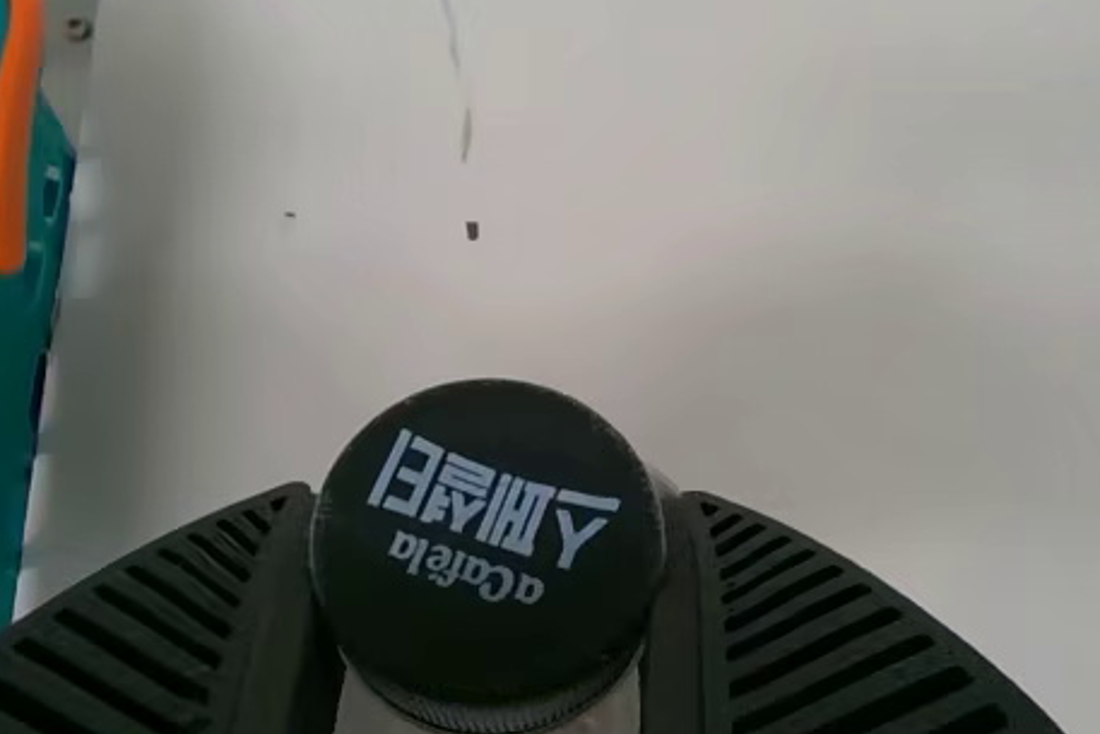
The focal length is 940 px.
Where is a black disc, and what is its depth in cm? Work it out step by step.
Pixel: (492, 523)
Edge pixels: (431, 725), (537, 387)
Apparent size = sqrt((537 - 431)**2 + (725 - 387)**2) = 354 px
Physical size ~ 4.0 cm
Depth = focal length * physical size / apparent size = 940 * 4.0 / 354 = 10.6 cm
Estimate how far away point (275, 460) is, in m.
0.279
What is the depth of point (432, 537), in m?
0.104
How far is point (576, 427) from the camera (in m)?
0.111
